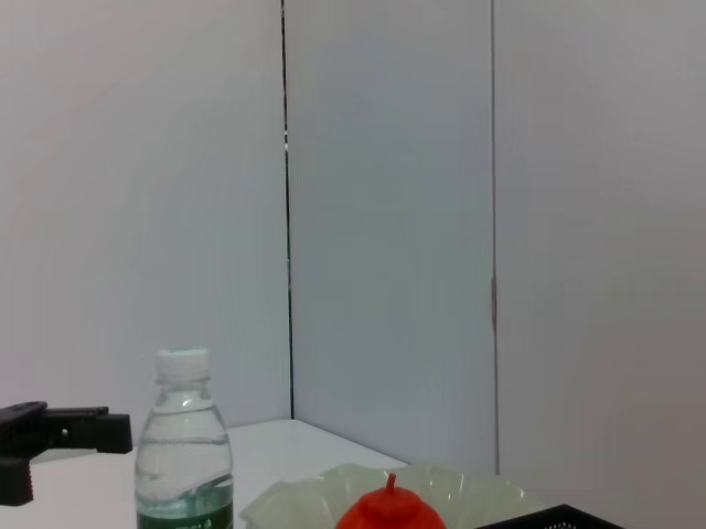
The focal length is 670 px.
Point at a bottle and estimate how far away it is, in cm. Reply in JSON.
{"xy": [184, 457], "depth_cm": 40.5}
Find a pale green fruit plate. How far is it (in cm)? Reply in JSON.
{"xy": [467, 501], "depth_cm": 52.4}
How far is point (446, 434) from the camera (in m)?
0.690
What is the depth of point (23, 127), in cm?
75.5
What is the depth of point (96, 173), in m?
0.799
